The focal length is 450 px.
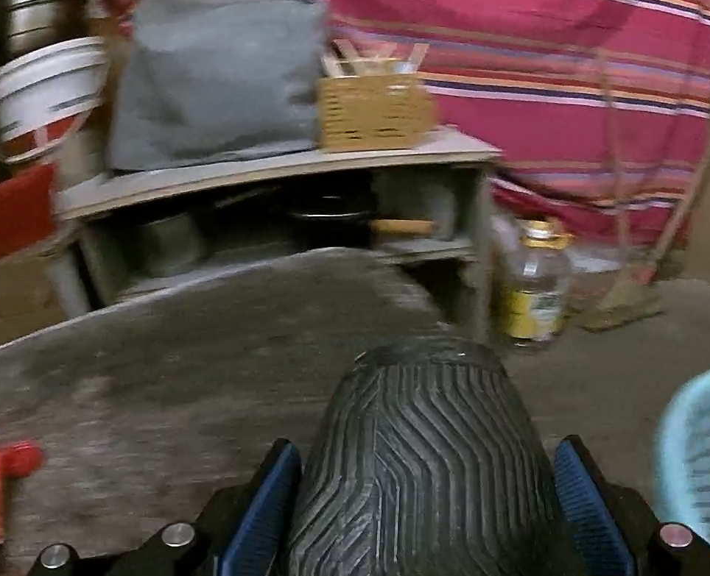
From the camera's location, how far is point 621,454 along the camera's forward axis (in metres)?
0.784

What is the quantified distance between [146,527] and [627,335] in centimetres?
129.2

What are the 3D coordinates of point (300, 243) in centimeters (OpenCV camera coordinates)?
(-10.9, -8.8, 89.6)

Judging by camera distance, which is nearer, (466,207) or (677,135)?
(466,207)

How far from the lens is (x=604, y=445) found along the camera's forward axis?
815mm

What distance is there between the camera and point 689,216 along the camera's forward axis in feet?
4.258

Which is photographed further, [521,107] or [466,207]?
[521,107]

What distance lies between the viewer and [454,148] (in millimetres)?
755

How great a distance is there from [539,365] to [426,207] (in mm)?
522

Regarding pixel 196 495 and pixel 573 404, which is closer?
pixel 196 495

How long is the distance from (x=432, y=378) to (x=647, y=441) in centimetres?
96.3

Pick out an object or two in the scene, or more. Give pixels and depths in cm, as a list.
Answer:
- black ribbed paper cup (422, 496): 9.1 cm
- grey tabletop (168, 379): 32.3 cm

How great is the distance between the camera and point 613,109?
1.114 meters

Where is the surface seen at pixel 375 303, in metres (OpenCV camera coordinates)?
(0.017, 0.013, 0.379)

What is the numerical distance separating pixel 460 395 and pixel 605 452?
2.950ft

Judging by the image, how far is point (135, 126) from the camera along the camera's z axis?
0.849 m

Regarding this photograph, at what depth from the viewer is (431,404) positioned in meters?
0.110

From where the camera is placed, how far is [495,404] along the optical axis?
4.42 inches
